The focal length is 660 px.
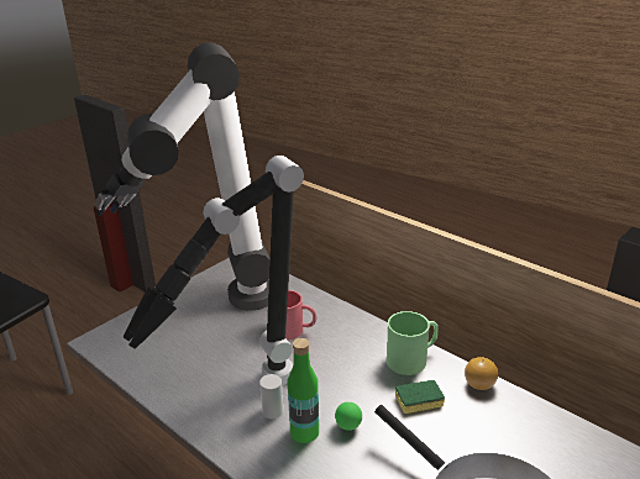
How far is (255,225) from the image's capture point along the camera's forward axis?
1625mm

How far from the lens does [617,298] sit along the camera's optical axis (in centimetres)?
141.4

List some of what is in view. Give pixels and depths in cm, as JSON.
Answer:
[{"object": "cylinder", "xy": [271, 396], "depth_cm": 133.6}, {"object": "sponge", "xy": [419, 396], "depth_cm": 138.1}]

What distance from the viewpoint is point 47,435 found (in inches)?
94.13

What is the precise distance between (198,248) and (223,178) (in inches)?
13.01

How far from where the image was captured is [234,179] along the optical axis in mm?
1538

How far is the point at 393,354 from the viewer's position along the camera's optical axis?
147.2 cm

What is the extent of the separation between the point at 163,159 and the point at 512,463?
0.903 m

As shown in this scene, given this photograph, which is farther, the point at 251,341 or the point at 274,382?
the point at 251,341

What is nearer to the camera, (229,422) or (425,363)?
(229,422)

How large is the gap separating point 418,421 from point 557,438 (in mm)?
273

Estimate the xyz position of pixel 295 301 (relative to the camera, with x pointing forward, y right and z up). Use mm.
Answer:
(1624, -60, -155)

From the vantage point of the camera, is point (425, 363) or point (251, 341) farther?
point (251, 341)

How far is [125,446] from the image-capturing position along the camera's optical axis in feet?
7.679

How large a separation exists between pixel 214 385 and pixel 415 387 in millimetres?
444

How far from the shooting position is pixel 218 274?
1858mm

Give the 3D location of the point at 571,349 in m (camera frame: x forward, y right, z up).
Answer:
(1.535, 0.580, -0.256)

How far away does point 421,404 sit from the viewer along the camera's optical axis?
1373 mm
